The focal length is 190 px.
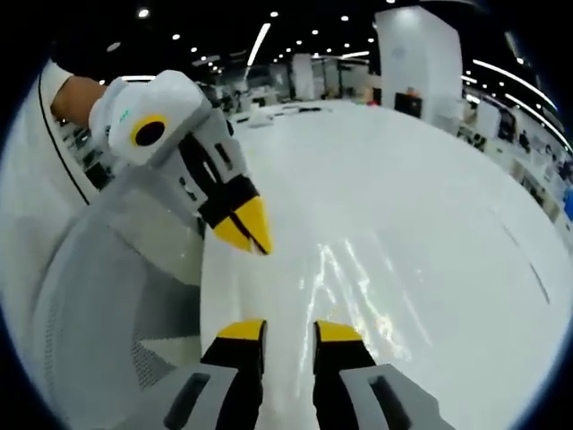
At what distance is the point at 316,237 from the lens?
0.818 feet

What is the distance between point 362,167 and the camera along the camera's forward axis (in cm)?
38.4

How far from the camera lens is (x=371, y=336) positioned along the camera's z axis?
14.8 cm

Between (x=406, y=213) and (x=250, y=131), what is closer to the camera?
(x=406, y=213)

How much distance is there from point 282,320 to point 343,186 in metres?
0.25

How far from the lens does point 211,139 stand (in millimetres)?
135

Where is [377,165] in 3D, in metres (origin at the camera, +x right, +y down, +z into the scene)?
(0.209, -0.146, 0.387)

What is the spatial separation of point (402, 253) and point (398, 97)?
2.63 metres

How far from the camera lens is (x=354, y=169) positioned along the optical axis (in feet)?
1.23

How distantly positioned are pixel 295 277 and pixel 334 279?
1.76 inches

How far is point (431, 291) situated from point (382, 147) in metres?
0.45

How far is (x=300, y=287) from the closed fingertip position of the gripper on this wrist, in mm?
72

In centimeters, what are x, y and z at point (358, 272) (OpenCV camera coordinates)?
(8.2, 5.2, 20.3)

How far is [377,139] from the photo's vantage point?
52.6 cm

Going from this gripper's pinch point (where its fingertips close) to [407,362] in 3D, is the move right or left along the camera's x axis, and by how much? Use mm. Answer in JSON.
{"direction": "right", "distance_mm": 104}

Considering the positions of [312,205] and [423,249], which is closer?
[423,249]

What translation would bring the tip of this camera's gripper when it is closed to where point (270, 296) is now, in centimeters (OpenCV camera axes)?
(-2.9, 1.9, 6.7)

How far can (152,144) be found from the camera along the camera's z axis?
0.334ft

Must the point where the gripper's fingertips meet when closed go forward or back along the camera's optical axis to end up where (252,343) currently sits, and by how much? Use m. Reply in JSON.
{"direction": "back", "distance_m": 0.051}

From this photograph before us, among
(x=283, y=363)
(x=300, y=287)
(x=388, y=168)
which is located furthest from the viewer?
(x=388, y=168)

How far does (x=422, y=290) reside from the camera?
169 mm

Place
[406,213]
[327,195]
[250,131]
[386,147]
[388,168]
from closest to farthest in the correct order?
1. [406,213]
2. [327,195]
3. [388,168]
4. [386,147]
5. [250,131]

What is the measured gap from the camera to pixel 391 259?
8.18 inches

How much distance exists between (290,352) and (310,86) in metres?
5.09

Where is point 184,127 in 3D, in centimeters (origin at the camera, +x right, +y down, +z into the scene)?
(-7.9, -7.8, 11.6)

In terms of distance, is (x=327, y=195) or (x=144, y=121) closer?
(x=144, y=121)

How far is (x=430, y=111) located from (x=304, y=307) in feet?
8.62
